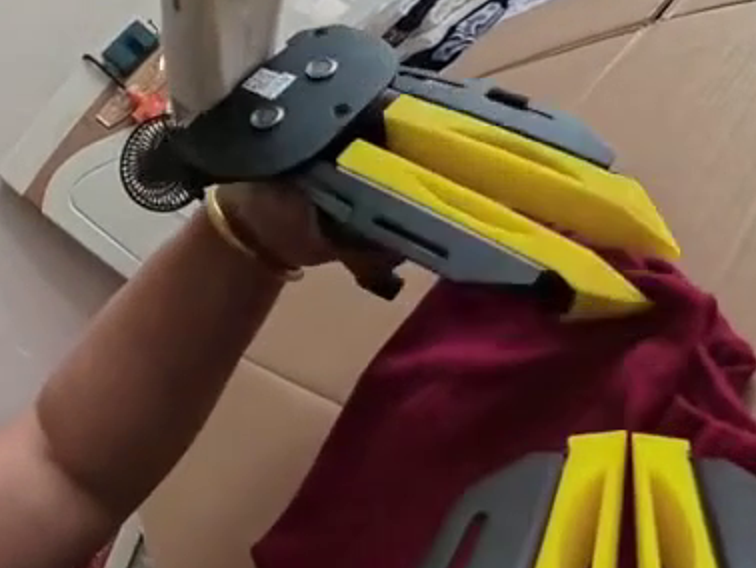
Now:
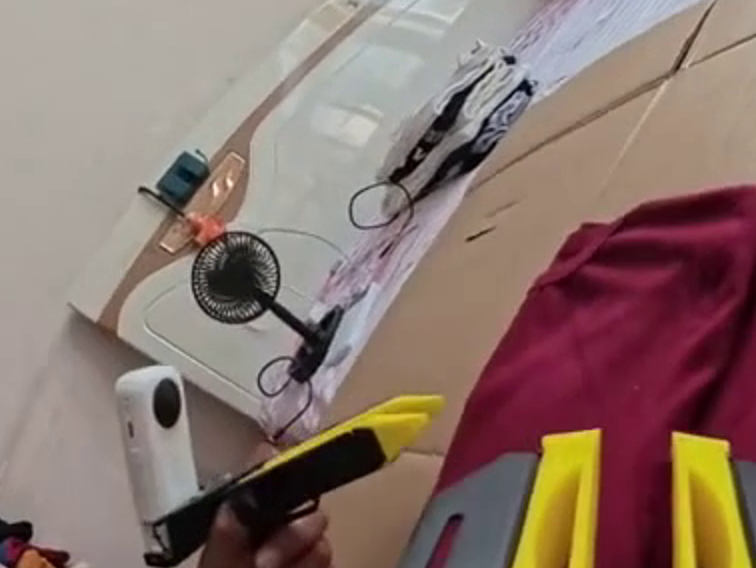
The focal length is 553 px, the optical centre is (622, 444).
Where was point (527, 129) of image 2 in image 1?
[493, 45]
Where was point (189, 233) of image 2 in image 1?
[127, 107]
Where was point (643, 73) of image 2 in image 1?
[622, 13]
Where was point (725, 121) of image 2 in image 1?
[692, 91]
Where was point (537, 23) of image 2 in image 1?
out of view
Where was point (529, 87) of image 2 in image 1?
out of view
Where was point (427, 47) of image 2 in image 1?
out of view
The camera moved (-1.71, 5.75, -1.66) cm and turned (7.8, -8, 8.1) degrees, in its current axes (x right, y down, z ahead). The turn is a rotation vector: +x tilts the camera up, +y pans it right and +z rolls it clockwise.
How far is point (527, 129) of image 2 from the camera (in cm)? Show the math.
Match in image 1: (493, 45)
Lens distortion: too large to triangulate
Depth by eye ≈ 122.4 cm
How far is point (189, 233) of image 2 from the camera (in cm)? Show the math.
Match in image 1: (127, 107)
Lens distortion: too large to triangulate
Depth by eye ≈ 155.0 cm
